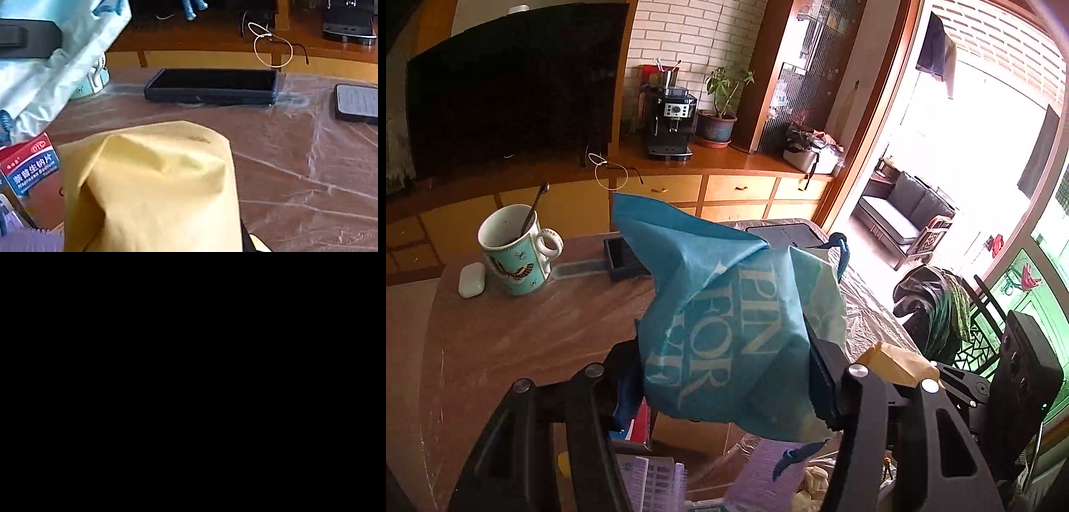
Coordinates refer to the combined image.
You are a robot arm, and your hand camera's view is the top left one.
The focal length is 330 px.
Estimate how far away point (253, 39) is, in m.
1.207
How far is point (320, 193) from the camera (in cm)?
24.7
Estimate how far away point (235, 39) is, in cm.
123.2
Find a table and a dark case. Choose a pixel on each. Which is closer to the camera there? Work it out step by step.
Table: at (369, 220), depth ~ 21.5 cm
Dark case: at (212, 87), depth ~ 37.4 cm
Compare the depths: 21.5 < 37.4
Closer to the camera: table
